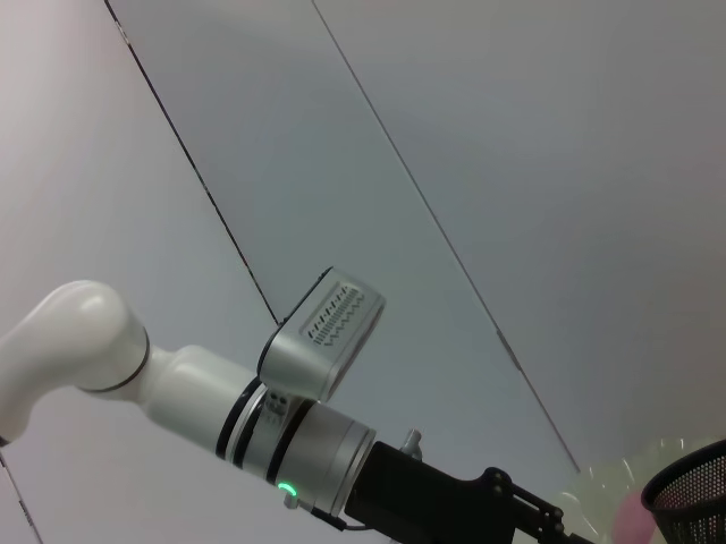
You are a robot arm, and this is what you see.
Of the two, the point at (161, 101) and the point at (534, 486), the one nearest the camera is the point at (534, 486).
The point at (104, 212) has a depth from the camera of 98.0 centimeters.
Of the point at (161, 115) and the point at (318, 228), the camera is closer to the point at (318, 228).
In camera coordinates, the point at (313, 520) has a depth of 96.3 centimeters.
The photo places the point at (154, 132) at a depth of 106.1 centimeters.
